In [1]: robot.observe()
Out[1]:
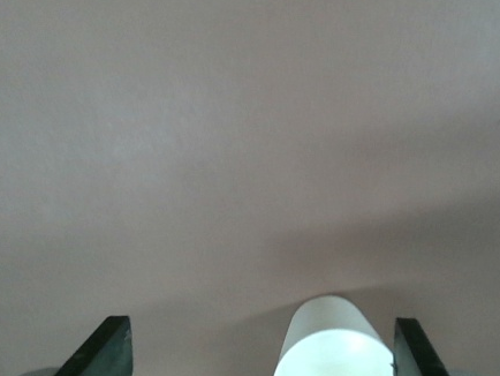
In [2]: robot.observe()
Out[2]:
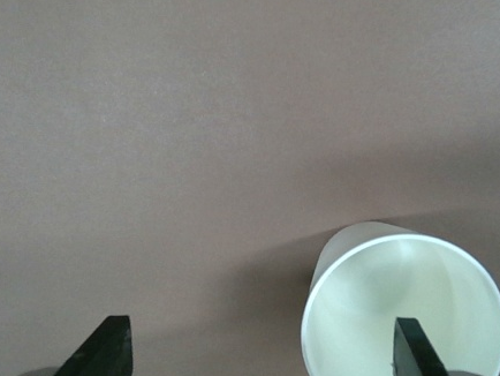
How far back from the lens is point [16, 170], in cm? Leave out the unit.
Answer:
26.0
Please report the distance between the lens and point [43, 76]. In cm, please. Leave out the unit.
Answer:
25.3
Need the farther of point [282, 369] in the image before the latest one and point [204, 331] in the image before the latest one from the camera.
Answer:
point [204, 331] in the image before the latest one
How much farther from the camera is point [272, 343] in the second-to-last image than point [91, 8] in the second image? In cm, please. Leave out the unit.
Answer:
9.8
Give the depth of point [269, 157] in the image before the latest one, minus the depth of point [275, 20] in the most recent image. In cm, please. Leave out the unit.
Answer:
9.1
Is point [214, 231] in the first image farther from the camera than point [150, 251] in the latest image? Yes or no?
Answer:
Yes.
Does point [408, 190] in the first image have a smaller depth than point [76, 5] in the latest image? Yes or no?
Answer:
No.
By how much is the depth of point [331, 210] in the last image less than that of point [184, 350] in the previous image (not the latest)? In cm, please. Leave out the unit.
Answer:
10.9
